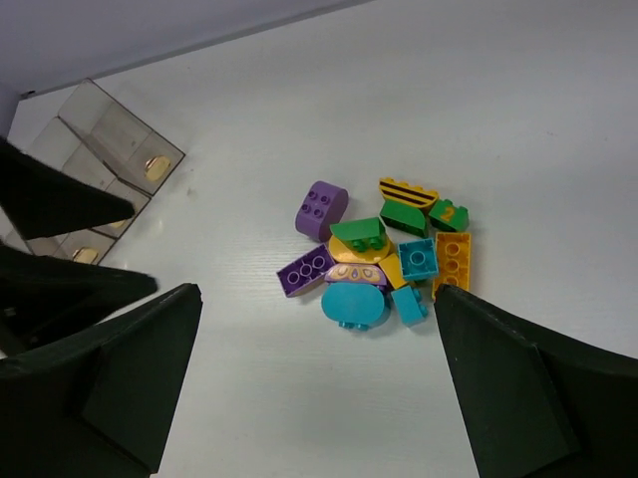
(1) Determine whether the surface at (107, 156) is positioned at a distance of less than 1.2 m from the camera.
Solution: yep
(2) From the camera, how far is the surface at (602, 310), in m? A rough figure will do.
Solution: about 0.32 m
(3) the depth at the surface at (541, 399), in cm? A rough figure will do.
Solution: about 8 cm
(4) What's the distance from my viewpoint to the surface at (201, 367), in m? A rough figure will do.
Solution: about 0.45 m
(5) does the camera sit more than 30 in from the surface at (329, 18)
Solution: nope
